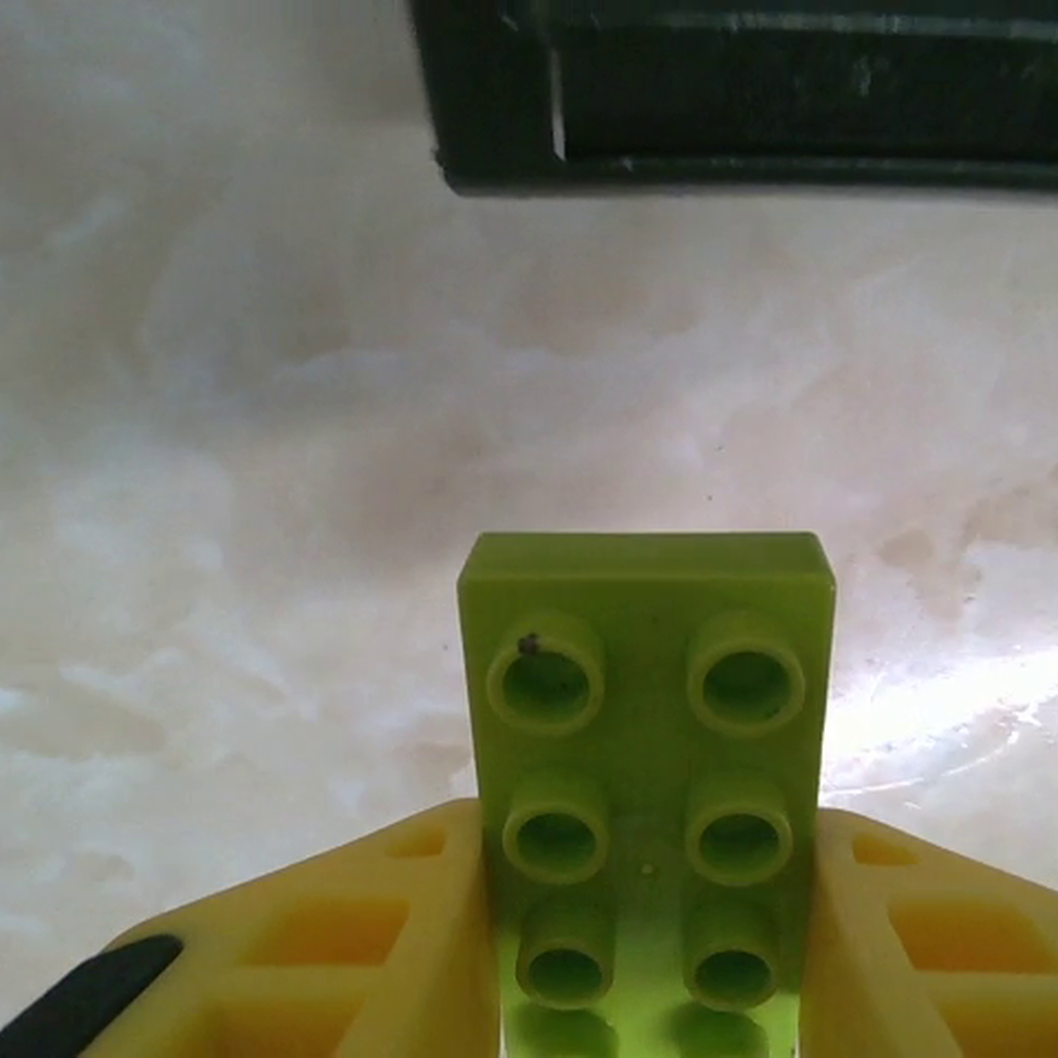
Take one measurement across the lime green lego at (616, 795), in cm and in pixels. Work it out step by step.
Actual size ≈ 3.0 cm
Endpoints: (481, 795), (816, 795)
Size in the image = 816 − 481 = 335 px
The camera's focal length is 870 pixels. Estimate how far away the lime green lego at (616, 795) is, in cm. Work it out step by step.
Distance = focal length × actual size ÷ size in the image = 870 × 3.0 ÷ 335 = 7.8 cm
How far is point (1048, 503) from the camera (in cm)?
16.2
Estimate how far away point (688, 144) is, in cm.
10.8
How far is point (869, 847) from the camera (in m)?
0.081
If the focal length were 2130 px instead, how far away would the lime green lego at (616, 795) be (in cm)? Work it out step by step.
Distance = focal length × actual size ÷ size in the image = 2130 × 3.0 ÷ 335 = 19.1 cm
